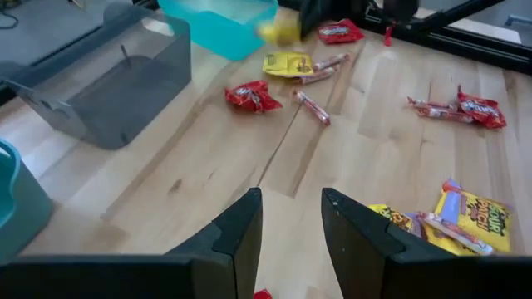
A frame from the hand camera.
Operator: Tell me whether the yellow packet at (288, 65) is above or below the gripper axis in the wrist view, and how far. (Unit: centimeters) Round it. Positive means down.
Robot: -4
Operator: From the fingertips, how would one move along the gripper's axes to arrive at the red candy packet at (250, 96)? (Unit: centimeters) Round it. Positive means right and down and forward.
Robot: -4, 0, 28
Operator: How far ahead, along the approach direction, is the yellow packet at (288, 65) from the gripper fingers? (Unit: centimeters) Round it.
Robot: 37
